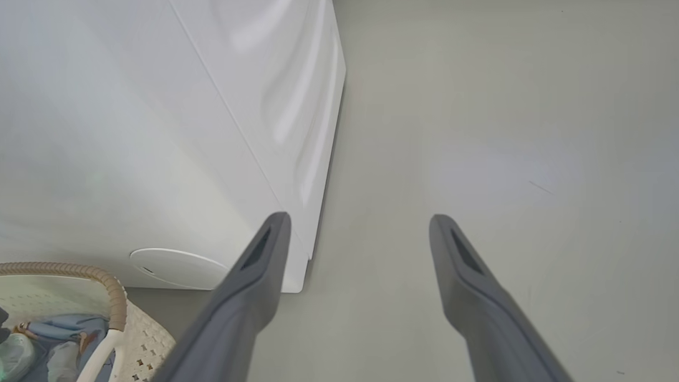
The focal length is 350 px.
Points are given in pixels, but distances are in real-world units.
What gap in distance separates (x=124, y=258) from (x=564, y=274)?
0.407 meters

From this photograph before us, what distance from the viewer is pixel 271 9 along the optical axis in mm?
298

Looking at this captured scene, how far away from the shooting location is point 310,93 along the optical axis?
15.87 inches

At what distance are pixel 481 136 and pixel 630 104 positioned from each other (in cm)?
21.2

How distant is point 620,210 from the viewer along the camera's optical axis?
37.4cm

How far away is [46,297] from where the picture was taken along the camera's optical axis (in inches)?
12.77

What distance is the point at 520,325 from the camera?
0.068 meters

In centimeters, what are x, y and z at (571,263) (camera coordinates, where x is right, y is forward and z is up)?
(23.3, 35.0, -7.3)

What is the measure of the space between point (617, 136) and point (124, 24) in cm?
53.6

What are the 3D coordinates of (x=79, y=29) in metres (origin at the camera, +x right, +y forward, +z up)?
(-0.107, 0.139, 0.066)

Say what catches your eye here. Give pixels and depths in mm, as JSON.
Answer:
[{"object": "washing machine", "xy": [162, 87], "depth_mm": 171}]

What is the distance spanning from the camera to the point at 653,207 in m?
0.366

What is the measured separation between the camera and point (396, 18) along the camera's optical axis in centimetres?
73.8

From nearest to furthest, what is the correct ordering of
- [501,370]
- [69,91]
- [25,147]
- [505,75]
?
[501,370] → [69,91] → [25,147] → [505,75]

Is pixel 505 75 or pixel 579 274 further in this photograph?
pixel 505 75

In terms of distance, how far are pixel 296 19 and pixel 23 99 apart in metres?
0.259

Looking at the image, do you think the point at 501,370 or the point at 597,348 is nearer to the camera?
the point at 501,370

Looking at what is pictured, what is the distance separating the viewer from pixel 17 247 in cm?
31.5
